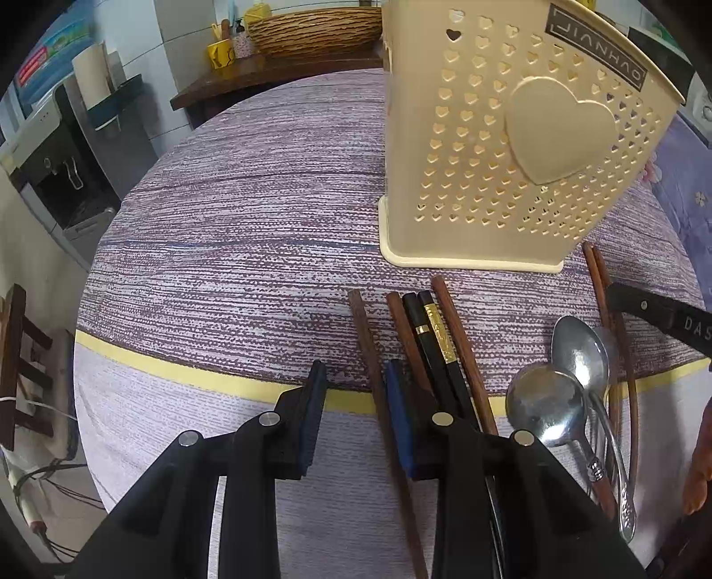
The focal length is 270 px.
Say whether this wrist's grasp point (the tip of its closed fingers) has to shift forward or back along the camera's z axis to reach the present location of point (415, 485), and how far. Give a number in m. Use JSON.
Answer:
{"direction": "back", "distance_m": 0.029}

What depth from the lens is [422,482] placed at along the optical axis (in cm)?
10.2

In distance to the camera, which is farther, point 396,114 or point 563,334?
point 563,334

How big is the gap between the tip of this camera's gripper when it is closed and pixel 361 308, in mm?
32

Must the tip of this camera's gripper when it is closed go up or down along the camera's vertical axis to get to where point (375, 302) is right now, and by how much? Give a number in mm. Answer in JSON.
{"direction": "up", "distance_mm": 33}

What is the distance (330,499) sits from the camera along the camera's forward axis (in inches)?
3.92

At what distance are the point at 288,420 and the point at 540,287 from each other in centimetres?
16.4

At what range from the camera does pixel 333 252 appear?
0.163 metres

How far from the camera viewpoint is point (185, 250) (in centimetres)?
17.0

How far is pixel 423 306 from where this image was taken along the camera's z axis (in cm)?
13.8

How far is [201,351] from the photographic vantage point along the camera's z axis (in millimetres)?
134

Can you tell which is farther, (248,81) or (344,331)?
(248,81)

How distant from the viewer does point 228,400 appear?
122mm

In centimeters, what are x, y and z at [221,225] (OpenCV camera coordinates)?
(-9.9, -5.4, 17.8)

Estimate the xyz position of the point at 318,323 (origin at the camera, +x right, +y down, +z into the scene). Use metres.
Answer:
(-0.020, 0.012, 0.141)

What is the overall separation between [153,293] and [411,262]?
6.87 inches

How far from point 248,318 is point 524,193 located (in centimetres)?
15.5

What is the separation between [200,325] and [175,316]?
2.2 centimetres

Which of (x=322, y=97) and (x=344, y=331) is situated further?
(x=322, y=97)

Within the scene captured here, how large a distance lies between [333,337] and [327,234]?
69 mm

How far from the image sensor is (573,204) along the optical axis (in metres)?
0.101

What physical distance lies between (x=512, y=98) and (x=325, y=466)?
0.539 ft

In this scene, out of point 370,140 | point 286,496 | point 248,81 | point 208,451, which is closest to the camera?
point 208,451

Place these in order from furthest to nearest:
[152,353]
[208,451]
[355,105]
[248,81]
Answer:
[248,81]
[355,105]
[152,353]
[208,451]

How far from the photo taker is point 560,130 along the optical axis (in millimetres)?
66

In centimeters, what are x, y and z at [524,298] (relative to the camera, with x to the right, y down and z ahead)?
(10.3, 0.0, 14.5)

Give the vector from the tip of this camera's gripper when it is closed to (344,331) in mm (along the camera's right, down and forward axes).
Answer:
(-6, -18, 9)
